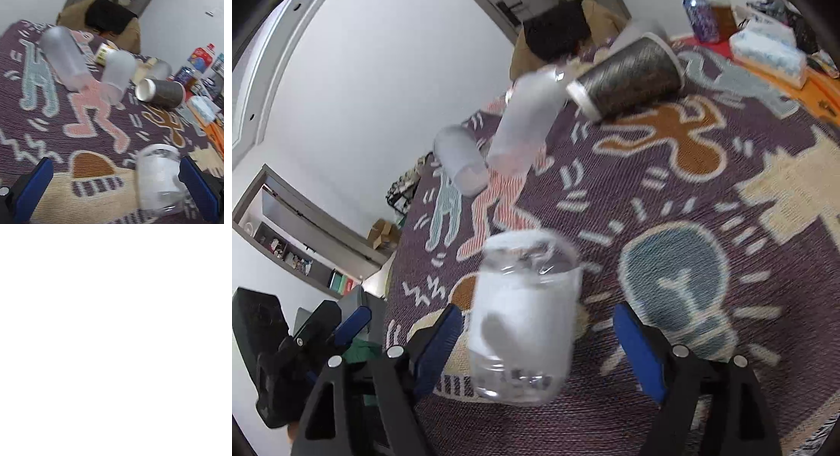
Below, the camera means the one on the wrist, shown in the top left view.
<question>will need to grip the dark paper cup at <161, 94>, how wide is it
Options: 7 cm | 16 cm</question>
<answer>7 cm</answer>
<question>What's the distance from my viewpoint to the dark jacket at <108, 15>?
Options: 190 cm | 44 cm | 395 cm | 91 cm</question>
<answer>91 cm</answer>
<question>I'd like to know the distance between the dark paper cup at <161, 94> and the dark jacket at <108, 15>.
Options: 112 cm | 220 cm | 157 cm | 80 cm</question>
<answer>80 cm</answer>
